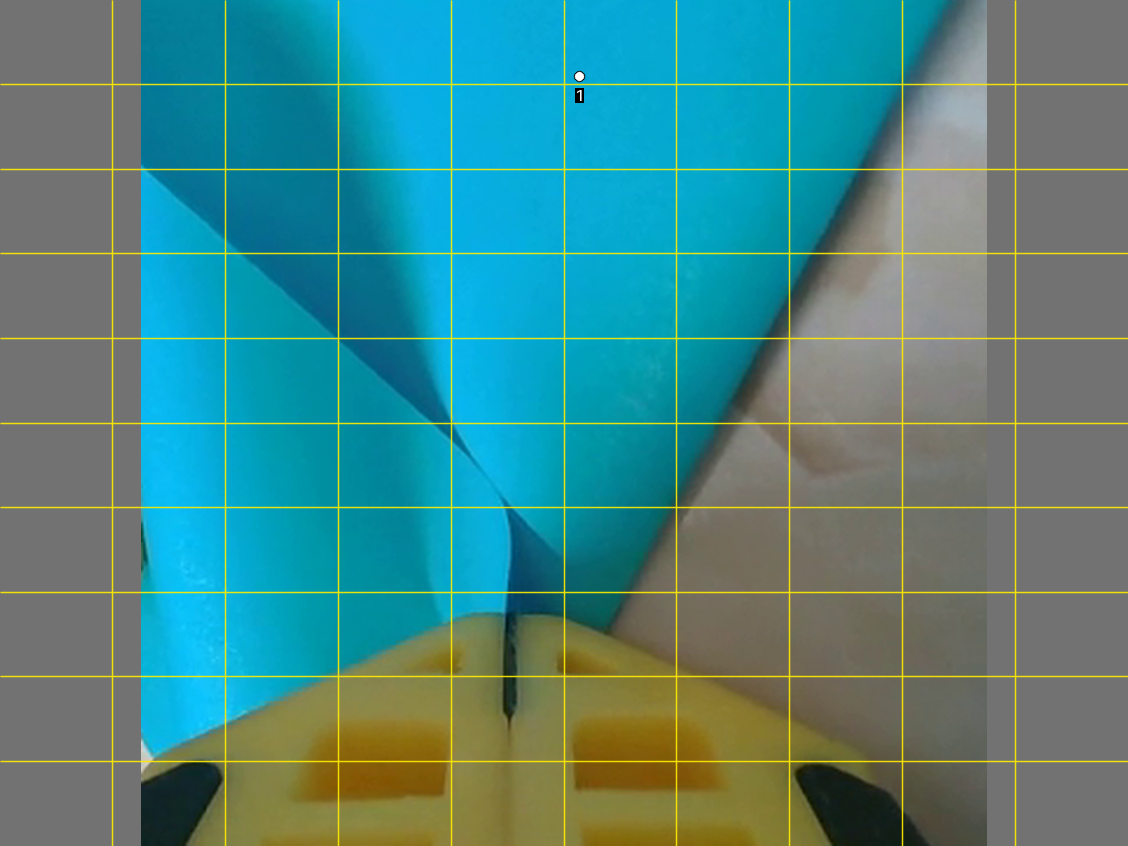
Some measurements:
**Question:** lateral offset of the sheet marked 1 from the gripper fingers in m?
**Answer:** 0.006 metres right

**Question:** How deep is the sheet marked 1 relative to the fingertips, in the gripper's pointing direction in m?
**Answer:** 0.019 metres

